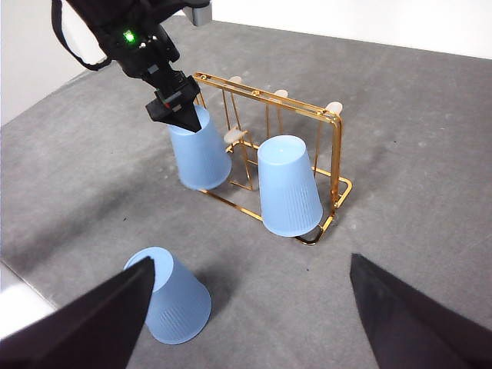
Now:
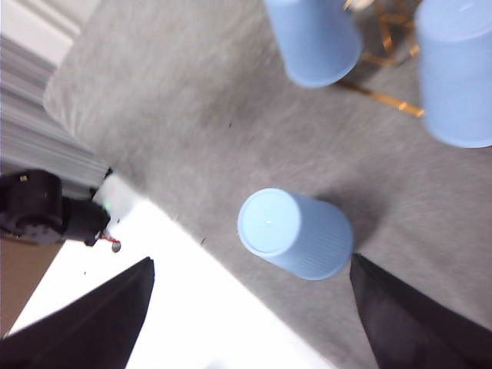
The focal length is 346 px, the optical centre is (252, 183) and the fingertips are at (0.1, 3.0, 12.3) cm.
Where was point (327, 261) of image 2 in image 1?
[189, 322]
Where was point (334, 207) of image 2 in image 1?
[200, 283]
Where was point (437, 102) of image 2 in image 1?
[266, 204]
